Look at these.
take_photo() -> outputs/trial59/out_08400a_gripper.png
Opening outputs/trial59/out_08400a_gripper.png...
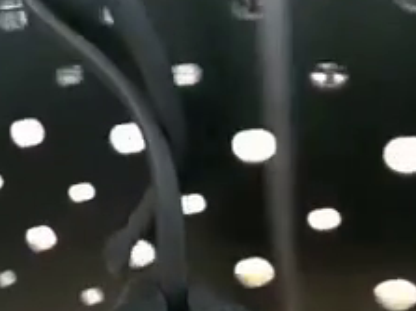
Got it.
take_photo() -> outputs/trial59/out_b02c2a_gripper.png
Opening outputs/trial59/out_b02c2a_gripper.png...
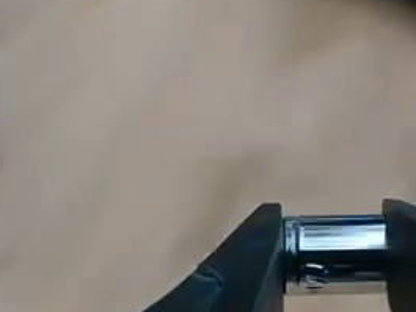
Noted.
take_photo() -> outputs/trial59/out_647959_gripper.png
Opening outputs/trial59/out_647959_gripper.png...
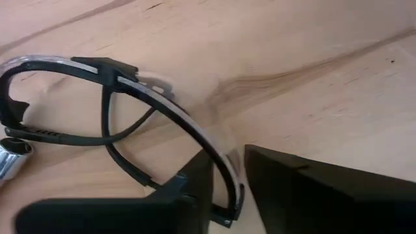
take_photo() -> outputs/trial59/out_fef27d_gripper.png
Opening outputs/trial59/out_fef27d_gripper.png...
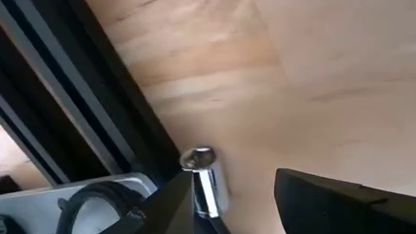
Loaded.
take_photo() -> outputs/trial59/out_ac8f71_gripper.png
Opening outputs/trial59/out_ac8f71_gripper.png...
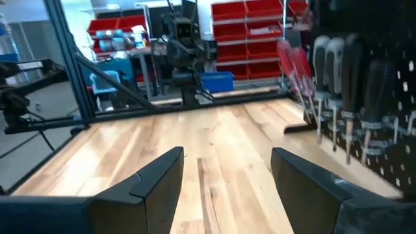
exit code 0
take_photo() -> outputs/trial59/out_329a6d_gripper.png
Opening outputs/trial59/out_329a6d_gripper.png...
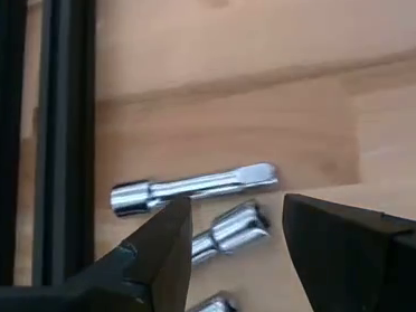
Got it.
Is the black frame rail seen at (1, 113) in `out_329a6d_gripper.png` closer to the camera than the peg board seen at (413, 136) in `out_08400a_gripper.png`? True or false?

False.

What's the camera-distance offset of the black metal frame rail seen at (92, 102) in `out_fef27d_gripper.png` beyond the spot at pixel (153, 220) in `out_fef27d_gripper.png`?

4.5cm.

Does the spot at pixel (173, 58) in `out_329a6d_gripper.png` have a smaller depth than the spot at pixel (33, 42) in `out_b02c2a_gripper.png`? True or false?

True.

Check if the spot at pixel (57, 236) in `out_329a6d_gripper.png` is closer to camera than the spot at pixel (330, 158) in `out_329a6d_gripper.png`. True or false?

False.

